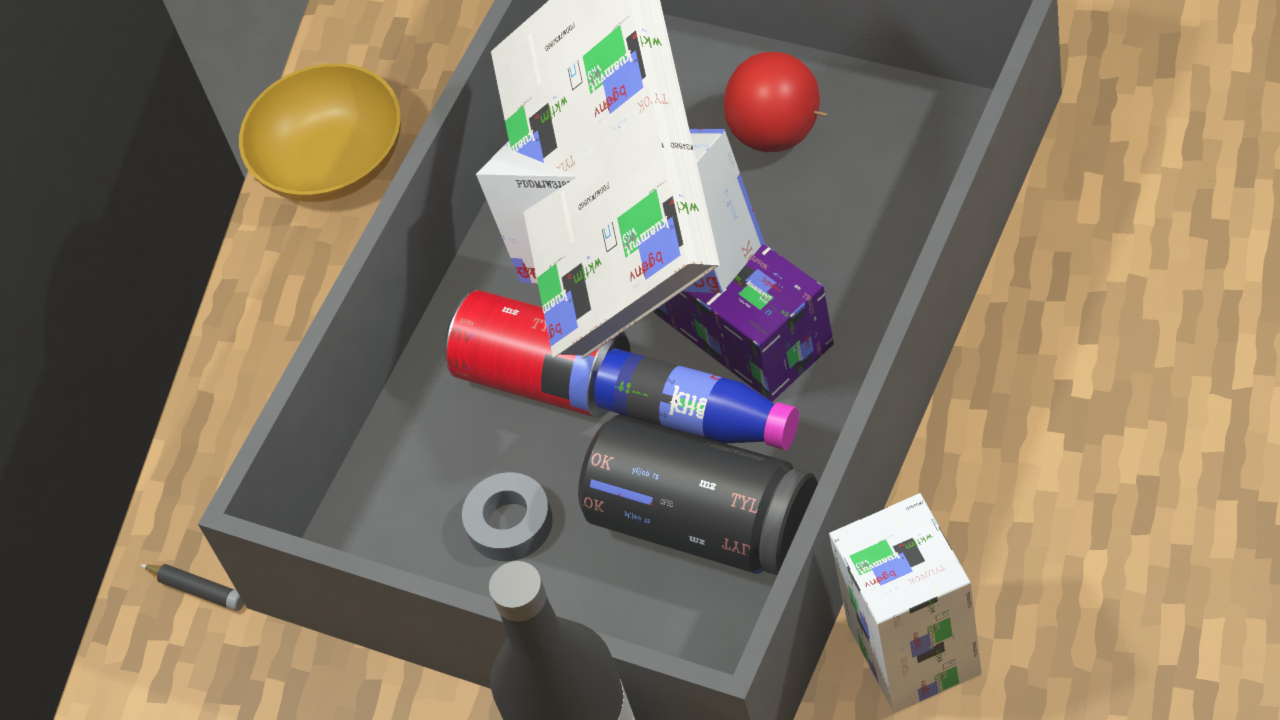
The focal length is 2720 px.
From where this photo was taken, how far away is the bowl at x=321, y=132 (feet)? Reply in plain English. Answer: Looks like 7.1 ft.
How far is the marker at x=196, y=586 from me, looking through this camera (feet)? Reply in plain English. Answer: I'd estimate 6.3 ft.
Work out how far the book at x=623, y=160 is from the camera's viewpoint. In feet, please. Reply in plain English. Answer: The book at x=623, y=160 sits about 6.0 ft away.
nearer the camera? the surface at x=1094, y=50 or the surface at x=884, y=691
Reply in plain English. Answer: The nearer one is the surface at x=884, y=691.
